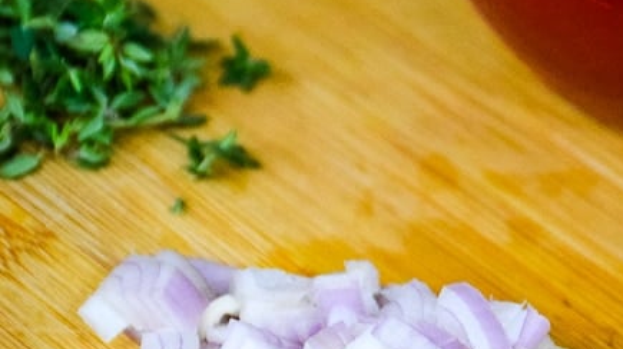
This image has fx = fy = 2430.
How far does the green herb at <216, 155> lie from the point of view of this shot? Roughly is fine. Write numbers in words. Answer: sixteen inches
Estimate the distance from the camera to the point at <441, 253>. Roughly is fine. Write numbers in words. Answer: sixteen inches
Can you tell how far the point at <25, 82> is from the camera? Roughly is fine. Write numbers in words. Answer: sixteen inches
